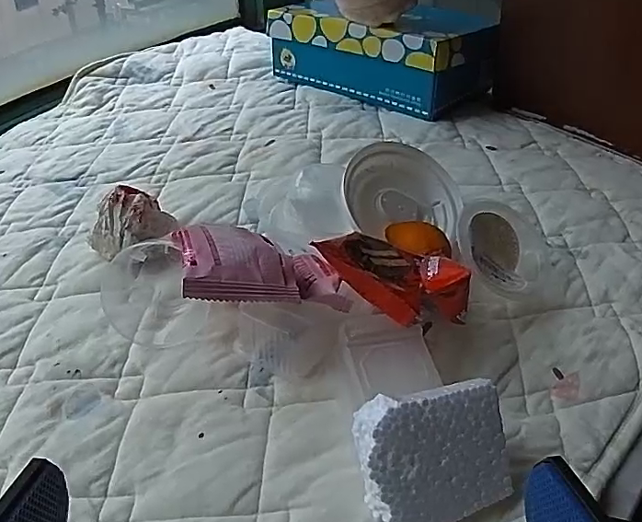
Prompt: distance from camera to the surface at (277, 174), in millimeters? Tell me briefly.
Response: From where the picture was taken, the surface at (277, 174) is about 484 mm away.

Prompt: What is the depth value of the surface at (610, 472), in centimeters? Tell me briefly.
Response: The distance from the camera to the surface at (610, 472) is 25.1 cm.

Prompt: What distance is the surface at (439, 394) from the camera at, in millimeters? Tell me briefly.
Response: Along the camera's viewing axis, the surface at (439, 394) is 229 mm out.

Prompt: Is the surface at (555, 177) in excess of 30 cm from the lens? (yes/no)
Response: Yes.

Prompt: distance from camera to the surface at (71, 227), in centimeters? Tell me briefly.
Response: The range from the camera to the surface at (71, 227) is 43.8 cm.

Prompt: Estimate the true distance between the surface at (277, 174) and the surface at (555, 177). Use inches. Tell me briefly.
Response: The real-world distance between the surface at (277, 174) and the surface at (555, 177) is approximately 9.7 in.

